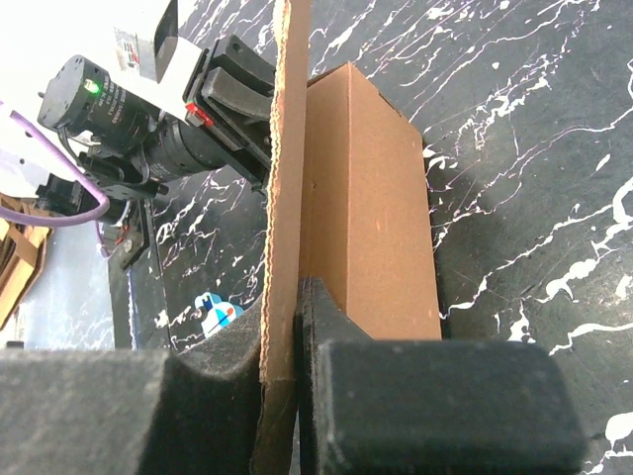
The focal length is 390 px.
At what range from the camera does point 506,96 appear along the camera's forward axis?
258mm

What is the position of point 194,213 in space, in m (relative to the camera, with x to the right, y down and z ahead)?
(-0.151, -0.034, 0.478)

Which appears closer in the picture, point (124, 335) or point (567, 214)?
point (567, 214)

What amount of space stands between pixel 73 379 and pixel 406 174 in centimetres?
23.3

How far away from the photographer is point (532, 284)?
0.220 m

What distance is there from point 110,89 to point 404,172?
0.210 metres

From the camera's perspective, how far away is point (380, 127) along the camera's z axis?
22.5 centimetres

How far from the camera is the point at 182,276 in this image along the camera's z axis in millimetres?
459

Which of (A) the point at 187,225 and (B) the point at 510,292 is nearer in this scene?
(B) the point at 510,292

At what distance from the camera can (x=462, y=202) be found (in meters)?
0.259

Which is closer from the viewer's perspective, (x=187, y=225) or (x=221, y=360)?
(x=221, y=360)

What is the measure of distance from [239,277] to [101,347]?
307 mm

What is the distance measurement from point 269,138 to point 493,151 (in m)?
0.157

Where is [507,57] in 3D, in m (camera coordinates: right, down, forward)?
(0.131, -0.126, 0.264)

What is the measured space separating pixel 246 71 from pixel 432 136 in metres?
0.140

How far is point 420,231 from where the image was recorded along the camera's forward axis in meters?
0.248

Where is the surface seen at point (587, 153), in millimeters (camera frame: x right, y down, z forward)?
(154, -50, 219)

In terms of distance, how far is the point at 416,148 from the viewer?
0.274m

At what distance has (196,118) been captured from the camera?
0.251 meters

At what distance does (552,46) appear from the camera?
24.7cm

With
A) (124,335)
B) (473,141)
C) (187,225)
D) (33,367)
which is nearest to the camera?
(33,367)

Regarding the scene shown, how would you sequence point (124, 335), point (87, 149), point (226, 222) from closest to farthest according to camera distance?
1. point (87, 149)
2. point (226, 222)
3. point (124, 335)

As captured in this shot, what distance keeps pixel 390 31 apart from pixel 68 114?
266 mm
